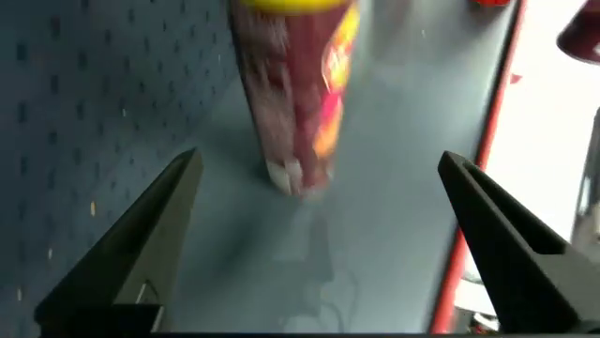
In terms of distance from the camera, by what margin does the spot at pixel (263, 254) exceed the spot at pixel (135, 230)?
The distance from the camera to the spot at pixel (263, 254) minus the distance to the spot at pixel (135, 230) comes out to 192mm.
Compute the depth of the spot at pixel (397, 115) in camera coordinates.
The distance between the camera and the spot at pixel (397, 115) comes out to 342mm.
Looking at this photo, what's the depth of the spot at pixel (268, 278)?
Measured from the camera, the spot at pixel (268, 278) is 269mm away.
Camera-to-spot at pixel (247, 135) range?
From the viewpoint of this photo, the spot at pixel (247, 135) is 340mm away.
